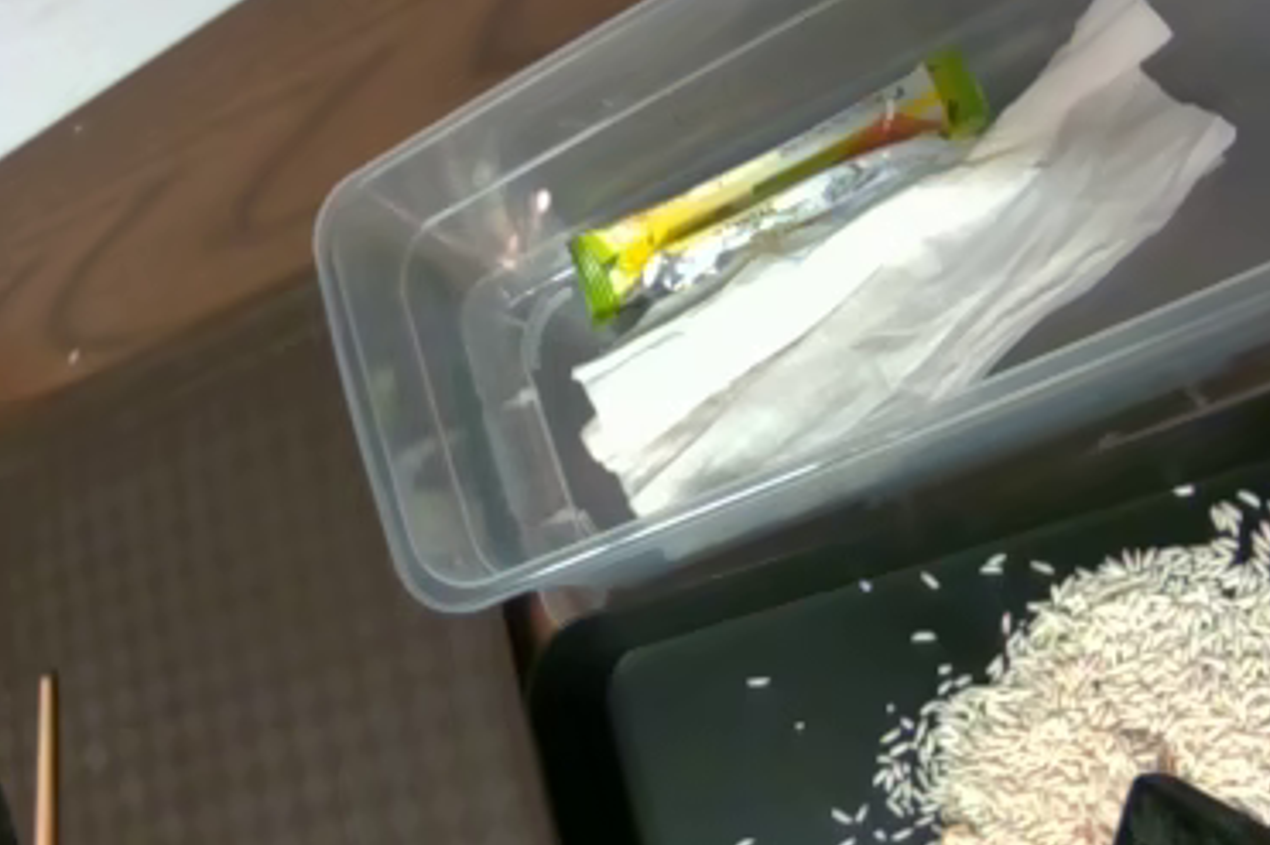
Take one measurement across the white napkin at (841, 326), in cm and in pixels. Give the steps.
Actual size ≈ 19.3 cm
Edge pixels: (623, 484), (1161, 96)
Size in the image = √((1161 − 623)² + (484 − 96)²) = 663 px
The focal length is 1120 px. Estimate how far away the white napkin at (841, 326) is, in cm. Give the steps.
Distance = focal length × actual size / size in the image = 1120 × 19.3 / 663 = 32.6 cm
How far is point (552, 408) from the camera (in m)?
0.386
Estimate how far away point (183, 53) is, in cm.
50.6
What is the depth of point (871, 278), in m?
0.336
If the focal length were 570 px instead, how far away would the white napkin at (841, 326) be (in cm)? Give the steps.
Distance = focal length × actual size / size in the image = 570 × 19.3 / 663 = 16.6 cm
